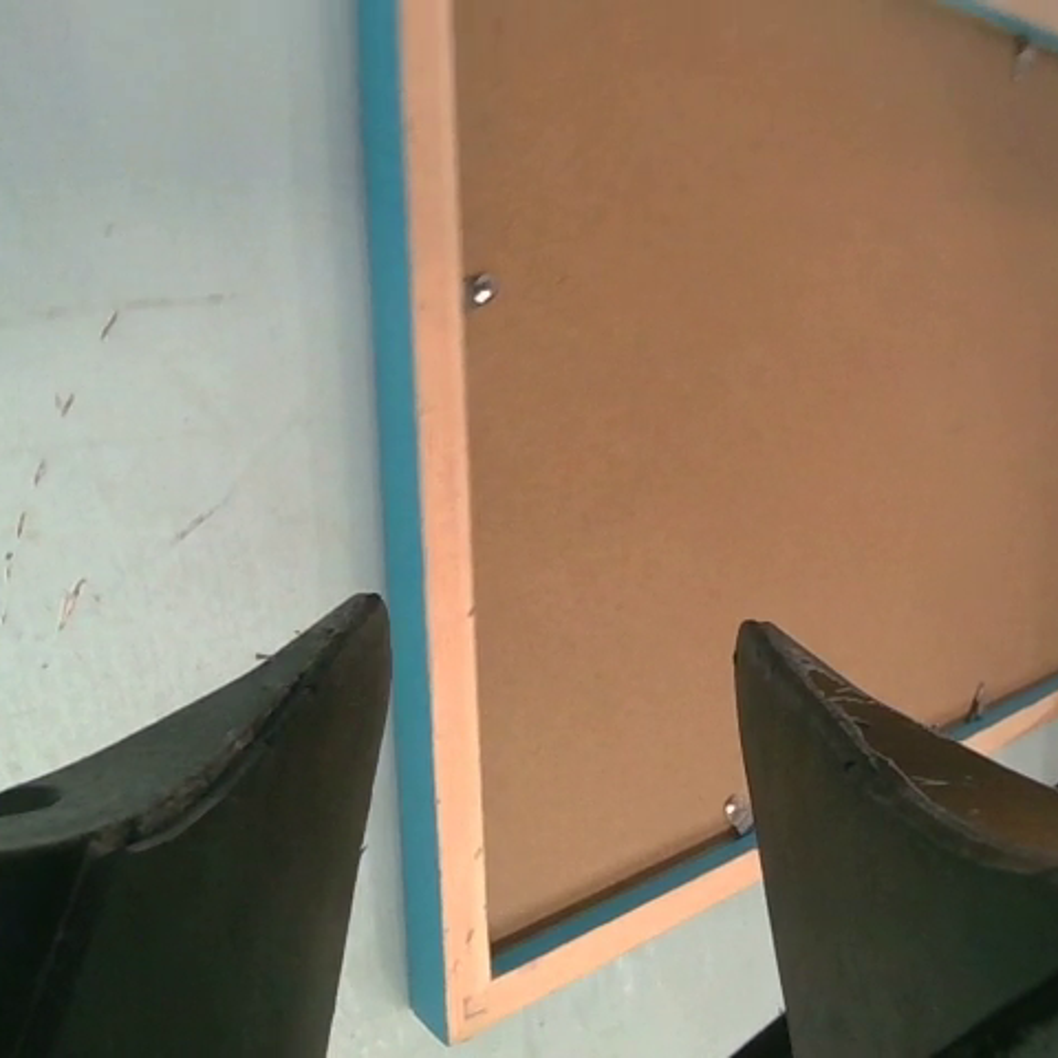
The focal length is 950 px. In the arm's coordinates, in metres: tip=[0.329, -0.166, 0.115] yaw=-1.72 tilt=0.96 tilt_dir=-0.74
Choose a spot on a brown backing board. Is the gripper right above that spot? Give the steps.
Brown backing board: pixel (790, 210)
Where the gripper would land: (286, 559)
Gap right in the picture ≈ 0.178 m
Gap up in the picture ≈ 0.103 m
Picture right, in the arm's axes = (cos(yaw), sin(yaw)) = (cos(-1.72), sin(-1.72)) = (-0.149, -0.989)
Picture up, in the arm's axes = (-sin(yaw), cos(yaw)) = (0.989, -0.149)
Move = gap right × picture right + gap up × picture up = 0.178 × (-0.149, -0.989) + 0.103 × (0.989, -0.149) = (0.075, -0.191) m
New position = tip + move = (0.329, -0.166) + (0.075, -0.191) = (0.404, -0.357) m
Distance to move = √(0.075² + (-0.191)²) = 0.205 m
Lined up (within 0.02 m)? 0.205 ≥ 0.02, so no
